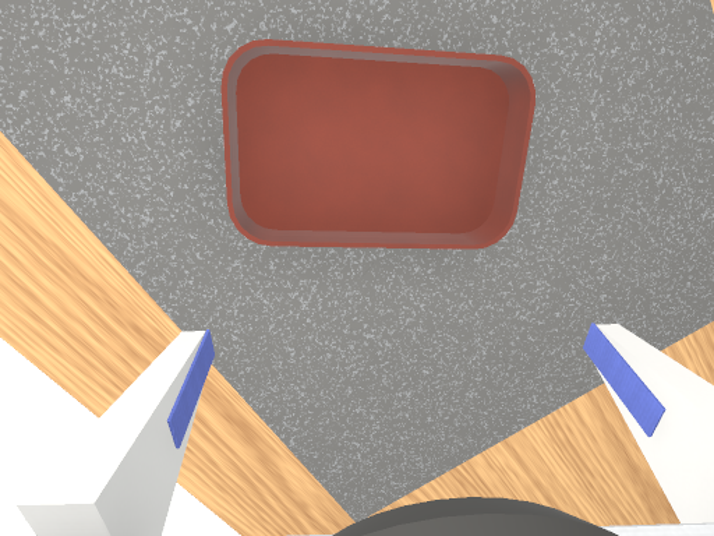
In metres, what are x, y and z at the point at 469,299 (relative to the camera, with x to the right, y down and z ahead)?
(0.069, 0.019, 0.260)

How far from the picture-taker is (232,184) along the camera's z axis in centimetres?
20.0

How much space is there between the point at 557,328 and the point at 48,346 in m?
0.307

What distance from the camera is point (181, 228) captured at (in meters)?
0.229

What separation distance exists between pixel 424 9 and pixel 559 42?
0.072 meters

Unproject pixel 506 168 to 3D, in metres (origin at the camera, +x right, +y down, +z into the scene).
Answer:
(0.079, -0.052, 0.224)

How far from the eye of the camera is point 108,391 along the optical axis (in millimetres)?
257

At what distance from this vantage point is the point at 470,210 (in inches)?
9.40

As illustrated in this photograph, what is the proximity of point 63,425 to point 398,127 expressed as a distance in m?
1.110

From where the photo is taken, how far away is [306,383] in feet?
0.879

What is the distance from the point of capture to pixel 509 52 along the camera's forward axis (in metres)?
0.217

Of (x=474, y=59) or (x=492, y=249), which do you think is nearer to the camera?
(x=474, y=59)

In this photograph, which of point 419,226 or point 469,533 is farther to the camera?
point 419,226

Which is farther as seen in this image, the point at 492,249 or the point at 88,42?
the point at 492,249

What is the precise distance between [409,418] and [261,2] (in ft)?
0.829

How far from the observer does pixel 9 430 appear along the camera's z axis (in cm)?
96.5

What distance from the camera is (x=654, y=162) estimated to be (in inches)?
9.60
